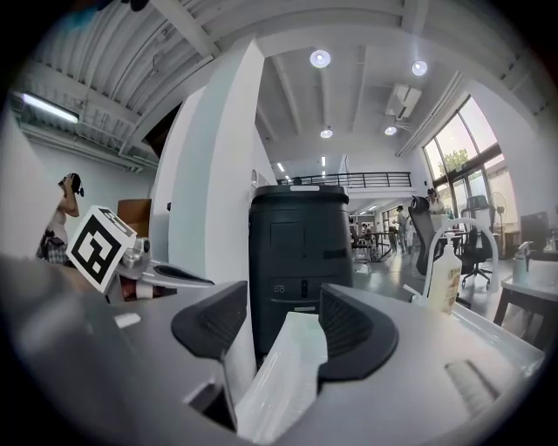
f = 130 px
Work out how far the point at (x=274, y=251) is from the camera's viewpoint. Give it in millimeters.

590

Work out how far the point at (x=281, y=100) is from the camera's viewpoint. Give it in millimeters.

3689

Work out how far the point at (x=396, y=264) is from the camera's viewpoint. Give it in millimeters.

2468

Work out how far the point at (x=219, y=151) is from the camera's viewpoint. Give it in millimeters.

384

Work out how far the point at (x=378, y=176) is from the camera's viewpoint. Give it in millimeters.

4576

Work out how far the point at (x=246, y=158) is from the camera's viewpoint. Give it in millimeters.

560

